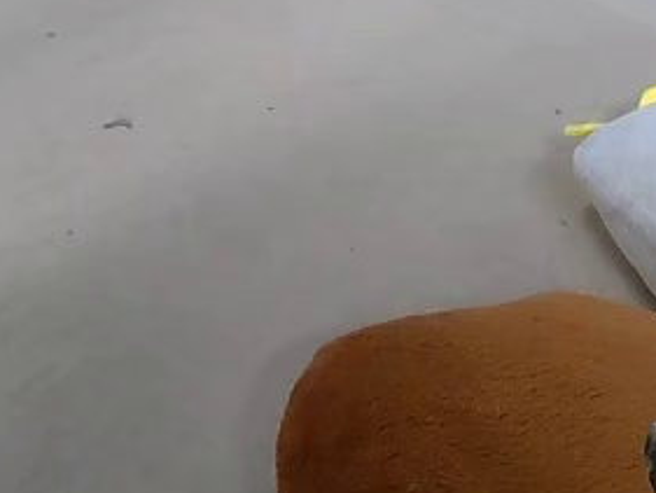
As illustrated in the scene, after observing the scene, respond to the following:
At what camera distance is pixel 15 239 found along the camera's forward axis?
218 mm

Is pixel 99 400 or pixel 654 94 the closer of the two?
pixel 99 400

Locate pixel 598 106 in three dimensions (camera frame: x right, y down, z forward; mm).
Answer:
(76, -39, 277)

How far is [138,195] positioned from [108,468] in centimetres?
8.3

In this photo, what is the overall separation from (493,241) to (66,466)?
11.6cm

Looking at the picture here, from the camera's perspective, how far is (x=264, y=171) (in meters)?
0.25

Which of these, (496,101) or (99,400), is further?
(496,101)

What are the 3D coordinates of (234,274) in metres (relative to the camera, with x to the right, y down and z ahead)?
(-0.022, 0.007, 0.217)

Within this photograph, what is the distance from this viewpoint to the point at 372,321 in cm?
20.9

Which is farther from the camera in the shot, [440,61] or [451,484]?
[440,61]

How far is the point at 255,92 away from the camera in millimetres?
273

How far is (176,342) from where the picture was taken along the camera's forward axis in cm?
20.0

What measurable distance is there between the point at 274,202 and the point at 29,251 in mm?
62

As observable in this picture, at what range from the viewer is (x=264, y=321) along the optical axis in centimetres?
20.7

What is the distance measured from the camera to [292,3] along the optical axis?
0.31 m

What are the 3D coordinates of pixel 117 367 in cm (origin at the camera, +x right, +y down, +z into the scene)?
(-4.5, 2.6, 19.3)

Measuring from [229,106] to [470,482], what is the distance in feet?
0.51

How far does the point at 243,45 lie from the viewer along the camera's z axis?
11.44 inches

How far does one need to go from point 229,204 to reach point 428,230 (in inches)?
1.96

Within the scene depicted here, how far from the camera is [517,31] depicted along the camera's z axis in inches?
12.00

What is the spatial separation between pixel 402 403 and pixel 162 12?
7.41 inches
